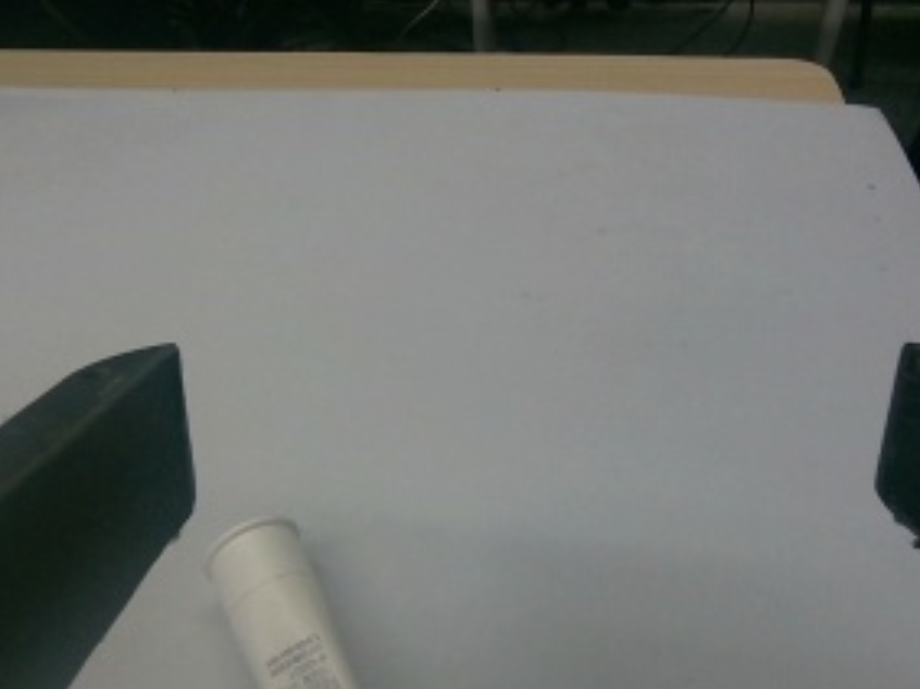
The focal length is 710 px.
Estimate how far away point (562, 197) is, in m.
0.322
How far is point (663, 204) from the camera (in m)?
0.313
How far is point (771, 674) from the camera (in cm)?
17.7
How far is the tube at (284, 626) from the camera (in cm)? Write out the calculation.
Real span: about 2.2 cm
Opposite edges: (240, 644), (328, 610)
Span in pixels = sqrt((328 - 240)^2 + (644 - 610)^2) = 94 px
Depth = focal length * real span / span in pixels = 710 * 2.2 / 94 = 16.6 cm
